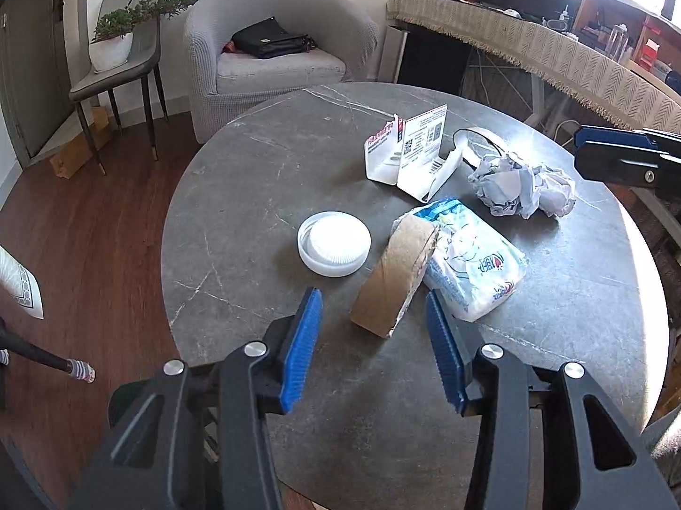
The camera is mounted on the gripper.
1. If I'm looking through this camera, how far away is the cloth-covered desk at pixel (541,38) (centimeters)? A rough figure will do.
70 centimeters
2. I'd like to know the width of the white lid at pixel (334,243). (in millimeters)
40 millimeters
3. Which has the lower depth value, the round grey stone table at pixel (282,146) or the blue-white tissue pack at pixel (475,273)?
the blue-white tissue pack
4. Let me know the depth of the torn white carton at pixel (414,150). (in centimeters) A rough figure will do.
21 centimeters
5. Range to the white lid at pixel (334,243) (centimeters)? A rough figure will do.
15 centimeters
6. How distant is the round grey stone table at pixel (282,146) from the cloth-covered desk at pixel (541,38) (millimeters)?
973 millimeters
